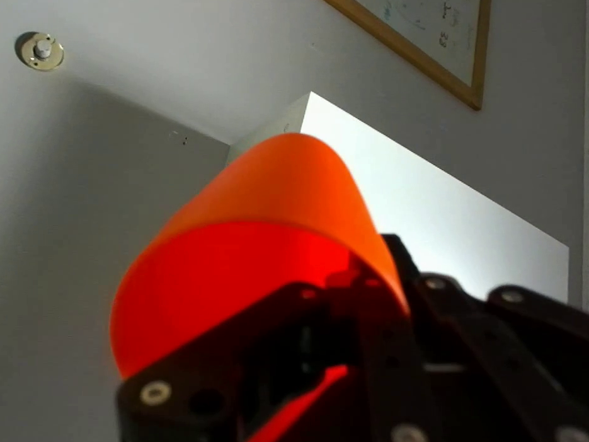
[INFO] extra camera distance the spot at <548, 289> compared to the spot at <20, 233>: 431mm
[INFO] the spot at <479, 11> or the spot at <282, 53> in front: The spot at <282, 53>
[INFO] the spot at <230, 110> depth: 1058mm
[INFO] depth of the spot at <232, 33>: 1088mm
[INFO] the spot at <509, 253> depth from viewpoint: 1107mm
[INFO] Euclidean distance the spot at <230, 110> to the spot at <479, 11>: 1264mm
